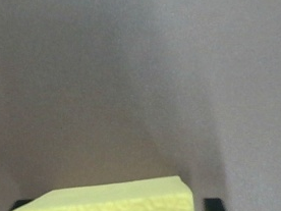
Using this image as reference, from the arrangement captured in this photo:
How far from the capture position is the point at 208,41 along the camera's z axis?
0.191m

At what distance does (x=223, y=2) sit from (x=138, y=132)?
0.077 m

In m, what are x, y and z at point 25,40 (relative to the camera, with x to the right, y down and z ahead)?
(-0.057, -0.032, 0.193)

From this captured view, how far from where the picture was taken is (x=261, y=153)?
186mm

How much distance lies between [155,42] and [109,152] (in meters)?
0.057

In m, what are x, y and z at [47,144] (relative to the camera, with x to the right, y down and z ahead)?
(-0.044, 0.018, 0.188)

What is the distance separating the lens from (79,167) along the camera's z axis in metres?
0.187

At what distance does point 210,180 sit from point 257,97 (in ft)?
0.149

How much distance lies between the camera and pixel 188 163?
186 millimetres

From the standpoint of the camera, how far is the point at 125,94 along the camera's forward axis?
0.623 feet

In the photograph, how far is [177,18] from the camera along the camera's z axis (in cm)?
19.3

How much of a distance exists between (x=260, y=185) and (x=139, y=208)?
0.268 ft

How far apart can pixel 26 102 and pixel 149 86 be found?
5.9 cm

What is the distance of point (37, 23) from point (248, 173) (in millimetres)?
125

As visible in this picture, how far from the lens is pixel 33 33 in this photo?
0.634 ft

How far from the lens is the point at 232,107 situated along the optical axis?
0.188m

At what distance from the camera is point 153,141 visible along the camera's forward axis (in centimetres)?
18.7

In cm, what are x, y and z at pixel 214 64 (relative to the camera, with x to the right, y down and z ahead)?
(3.6, -2.0, 19.0)
